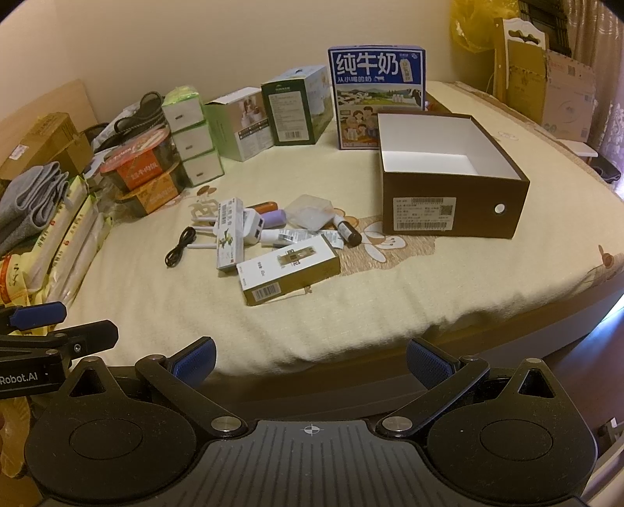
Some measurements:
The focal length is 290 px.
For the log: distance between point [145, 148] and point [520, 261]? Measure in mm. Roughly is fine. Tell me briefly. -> ~819 millimetres
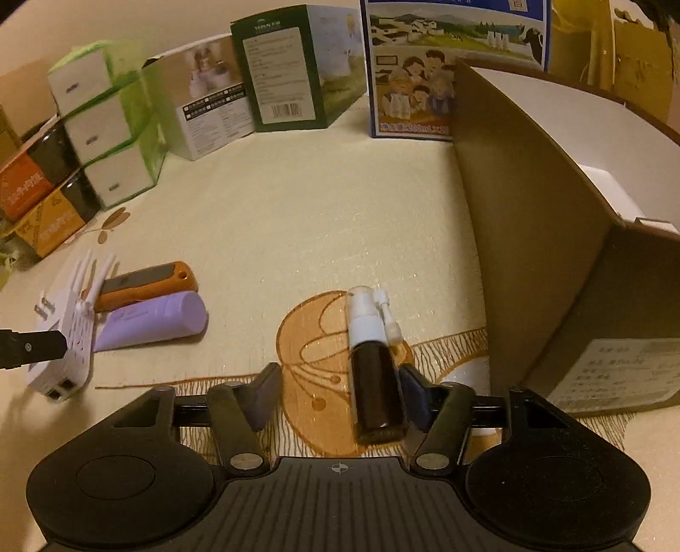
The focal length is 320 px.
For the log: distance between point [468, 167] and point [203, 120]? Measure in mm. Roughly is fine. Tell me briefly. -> ~386 millimetres
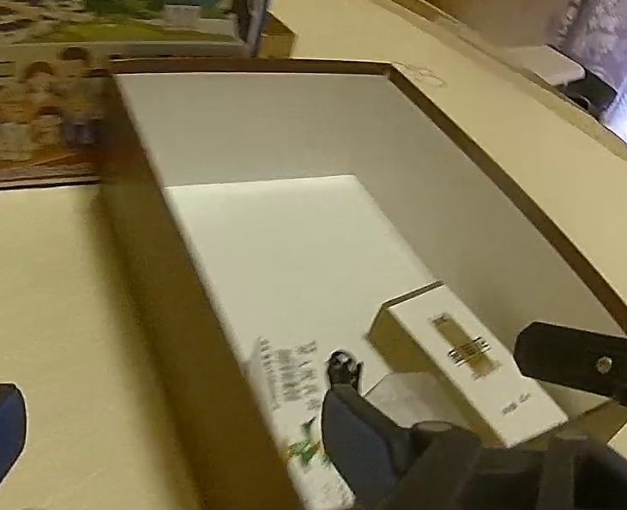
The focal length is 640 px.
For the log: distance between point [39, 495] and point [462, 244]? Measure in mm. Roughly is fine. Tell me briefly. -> ~345 millimetres
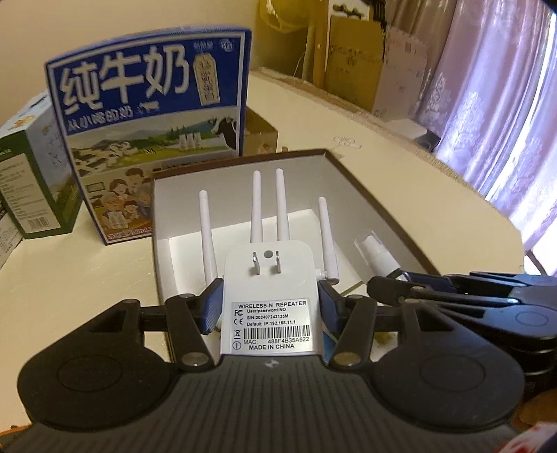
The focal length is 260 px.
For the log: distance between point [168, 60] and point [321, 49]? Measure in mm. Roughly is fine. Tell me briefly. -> ~900 millimetres
